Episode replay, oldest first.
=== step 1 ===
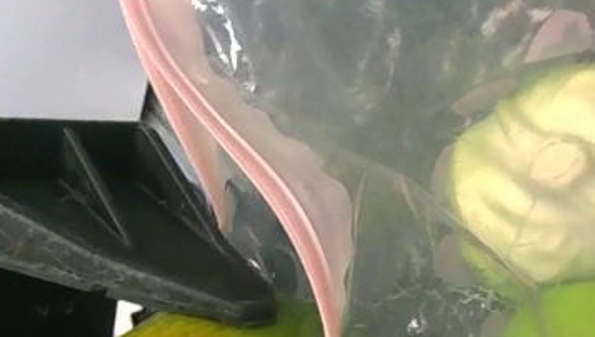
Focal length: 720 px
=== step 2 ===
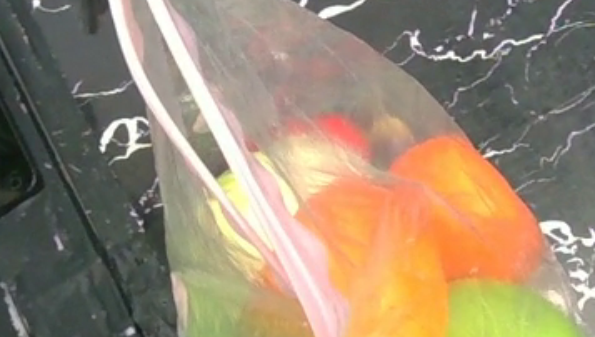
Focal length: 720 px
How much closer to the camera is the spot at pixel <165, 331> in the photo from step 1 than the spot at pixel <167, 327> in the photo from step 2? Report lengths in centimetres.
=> 27.6
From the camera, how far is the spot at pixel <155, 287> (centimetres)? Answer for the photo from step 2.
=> 44.2
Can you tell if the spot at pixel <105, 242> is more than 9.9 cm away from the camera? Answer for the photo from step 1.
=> yes
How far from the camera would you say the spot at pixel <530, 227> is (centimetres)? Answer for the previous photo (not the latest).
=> 24.1
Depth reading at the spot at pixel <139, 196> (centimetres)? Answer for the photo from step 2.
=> 46.1
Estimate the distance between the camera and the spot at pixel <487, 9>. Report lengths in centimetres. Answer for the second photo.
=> 44.8
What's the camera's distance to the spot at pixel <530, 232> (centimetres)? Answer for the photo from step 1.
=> 24.1
